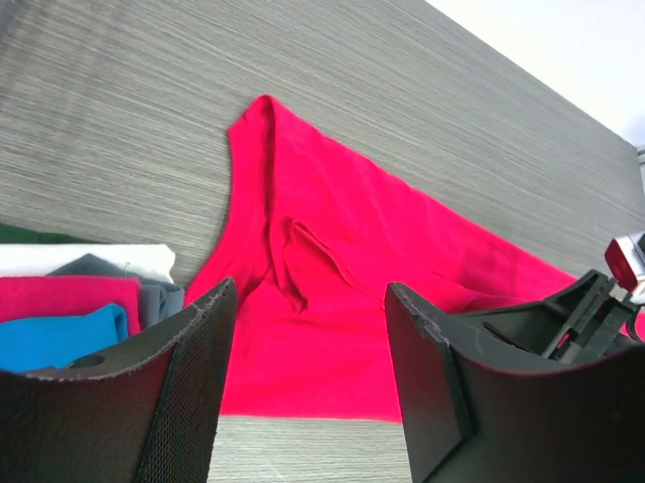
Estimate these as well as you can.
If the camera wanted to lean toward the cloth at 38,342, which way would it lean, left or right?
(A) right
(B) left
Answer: B
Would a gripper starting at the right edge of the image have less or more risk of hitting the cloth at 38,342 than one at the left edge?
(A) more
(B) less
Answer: B
